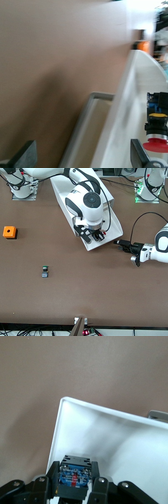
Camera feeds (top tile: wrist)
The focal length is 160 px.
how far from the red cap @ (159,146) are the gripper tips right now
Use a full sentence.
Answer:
From the end effector fingertips to the red cap @ (159,146) it is 163 millimeters.
